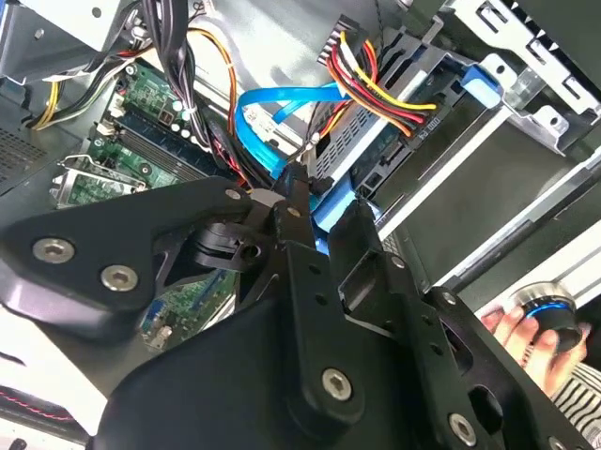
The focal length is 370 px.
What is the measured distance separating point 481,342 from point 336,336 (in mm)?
52

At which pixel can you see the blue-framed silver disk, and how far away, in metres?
(394, 141), 0.176 metres

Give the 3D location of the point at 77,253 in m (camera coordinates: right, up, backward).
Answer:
(-0.040, -0.005, -0.066)

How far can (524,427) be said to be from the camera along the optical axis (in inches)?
3.13

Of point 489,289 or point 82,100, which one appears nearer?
point 489,289

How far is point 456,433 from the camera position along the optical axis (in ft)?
0.208

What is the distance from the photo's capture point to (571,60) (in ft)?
0.442

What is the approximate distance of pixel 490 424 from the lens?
0.292ft

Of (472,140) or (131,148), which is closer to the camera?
(472,140)

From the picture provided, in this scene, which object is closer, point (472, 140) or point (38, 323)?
point (38, 323)

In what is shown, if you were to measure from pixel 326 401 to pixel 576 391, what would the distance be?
2.680 feet

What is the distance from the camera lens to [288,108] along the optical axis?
0.852ft

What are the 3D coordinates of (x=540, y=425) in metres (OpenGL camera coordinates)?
(0.052, -0.043, -0.079)

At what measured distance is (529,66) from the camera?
0.139 meters

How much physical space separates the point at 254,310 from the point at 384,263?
51mm

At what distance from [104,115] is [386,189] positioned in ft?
0.757

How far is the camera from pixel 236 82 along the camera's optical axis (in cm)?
28.1

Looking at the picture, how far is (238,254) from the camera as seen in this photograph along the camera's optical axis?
105mm
